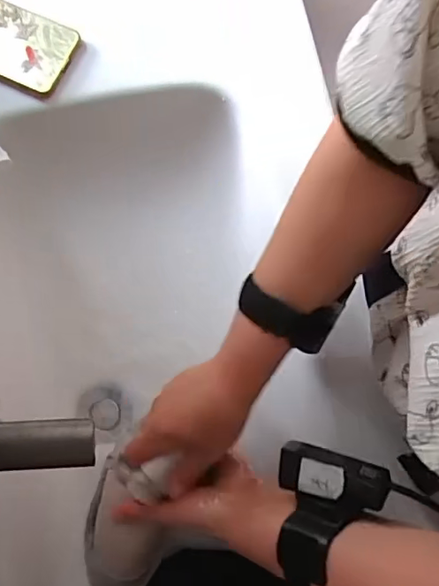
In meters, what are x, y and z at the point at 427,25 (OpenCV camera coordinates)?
(0.087, -0.116, 0.249)

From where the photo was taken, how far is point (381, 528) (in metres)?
0.361

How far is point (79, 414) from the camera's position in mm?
537

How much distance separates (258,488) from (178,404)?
9.8cm

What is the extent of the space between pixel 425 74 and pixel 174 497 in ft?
1.132

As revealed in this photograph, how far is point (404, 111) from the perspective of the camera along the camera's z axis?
271 mm

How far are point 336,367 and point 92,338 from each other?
0.253m

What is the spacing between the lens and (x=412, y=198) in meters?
0.341

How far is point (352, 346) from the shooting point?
1.529 feet

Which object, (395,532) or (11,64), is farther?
(11,64)

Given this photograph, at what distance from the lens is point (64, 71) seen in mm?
488

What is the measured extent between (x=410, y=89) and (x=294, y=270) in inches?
5.26

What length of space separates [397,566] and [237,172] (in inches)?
14.56

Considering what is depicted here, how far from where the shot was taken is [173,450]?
40.9 cm

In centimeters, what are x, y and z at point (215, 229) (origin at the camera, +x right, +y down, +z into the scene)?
(-0.9, -6.7, 55.8)

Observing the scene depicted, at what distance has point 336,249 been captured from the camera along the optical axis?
0.357m

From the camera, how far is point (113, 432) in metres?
0.541

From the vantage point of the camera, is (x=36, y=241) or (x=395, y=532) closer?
(x=395, y=532)

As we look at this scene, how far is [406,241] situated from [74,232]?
33.8 cm

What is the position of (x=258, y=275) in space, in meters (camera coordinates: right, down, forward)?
(0.024, -0.012, 0.373)
